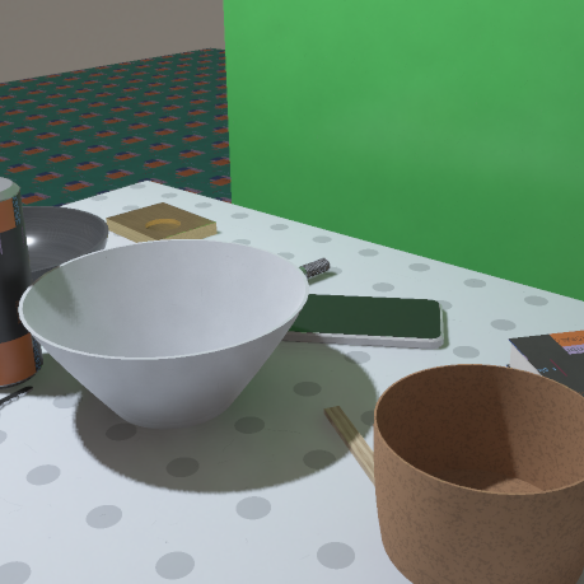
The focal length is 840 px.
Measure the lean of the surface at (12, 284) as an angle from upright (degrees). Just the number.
0
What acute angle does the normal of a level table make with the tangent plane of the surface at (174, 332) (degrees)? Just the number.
35
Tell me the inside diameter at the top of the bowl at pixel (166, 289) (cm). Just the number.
17
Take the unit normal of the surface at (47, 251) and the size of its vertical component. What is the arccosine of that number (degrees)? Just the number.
33
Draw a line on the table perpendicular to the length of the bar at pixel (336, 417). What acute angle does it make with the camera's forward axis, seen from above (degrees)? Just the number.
71
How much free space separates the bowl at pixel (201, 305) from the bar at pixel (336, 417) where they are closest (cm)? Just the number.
5
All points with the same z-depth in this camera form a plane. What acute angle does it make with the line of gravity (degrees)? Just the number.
25
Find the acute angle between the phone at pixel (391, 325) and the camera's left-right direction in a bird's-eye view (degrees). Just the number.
8
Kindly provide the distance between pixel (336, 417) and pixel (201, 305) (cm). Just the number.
14
